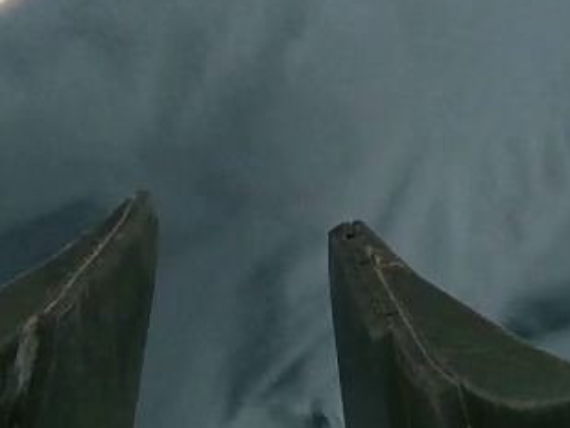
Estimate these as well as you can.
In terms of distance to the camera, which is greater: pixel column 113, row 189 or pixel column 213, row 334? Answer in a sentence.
It would be pixel column 213, row 334.
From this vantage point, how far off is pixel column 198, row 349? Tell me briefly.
About 0.174 metres from the camera.
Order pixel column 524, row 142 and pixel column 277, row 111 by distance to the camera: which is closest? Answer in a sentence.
Pixel column 277, row 111 is the nearer one.
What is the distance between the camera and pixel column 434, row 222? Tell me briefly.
Around 0.219 metres.
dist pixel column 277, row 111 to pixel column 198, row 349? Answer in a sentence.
They're about 0.059 metres apart.
